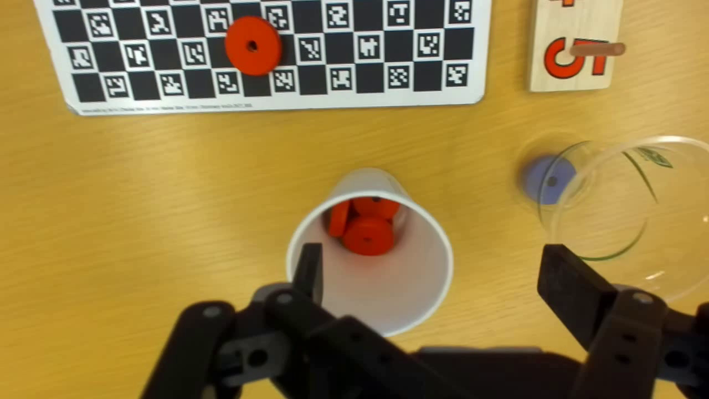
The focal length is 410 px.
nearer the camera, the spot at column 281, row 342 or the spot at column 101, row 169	The spot at column 281, row 342
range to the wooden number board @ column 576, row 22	26.5 centimeters
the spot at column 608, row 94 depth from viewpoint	28.9 centimeters
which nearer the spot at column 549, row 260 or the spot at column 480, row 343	The spot at column 549, row 260
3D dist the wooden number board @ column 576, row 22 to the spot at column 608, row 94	5.9 centimeters
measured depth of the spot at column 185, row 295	35.4 centimeters
